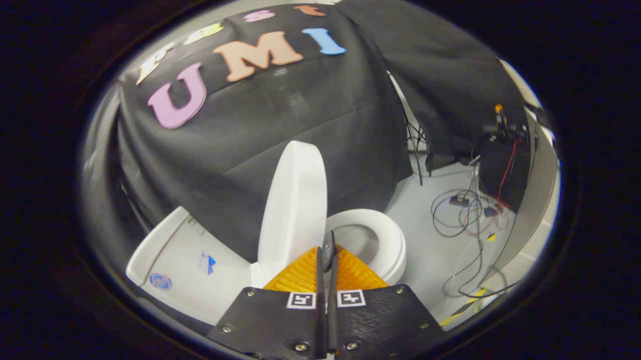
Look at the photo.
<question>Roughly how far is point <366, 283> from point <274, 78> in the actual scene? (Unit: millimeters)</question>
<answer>801 mm.</answer>
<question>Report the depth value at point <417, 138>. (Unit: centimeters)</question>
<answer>106.0 cm.</answer>
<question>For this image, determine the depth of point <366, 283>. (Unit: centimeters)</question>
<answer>8.2 cm.</answer>
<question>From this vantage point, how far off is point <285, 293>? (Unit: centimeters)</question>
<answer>6.7 cm.</answer>
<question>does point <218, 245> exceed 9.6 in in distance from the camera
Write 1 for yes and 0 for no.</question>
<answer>1</answer>
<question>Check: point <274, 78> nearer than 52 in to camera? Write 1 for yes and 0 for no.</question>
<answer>1</answer>
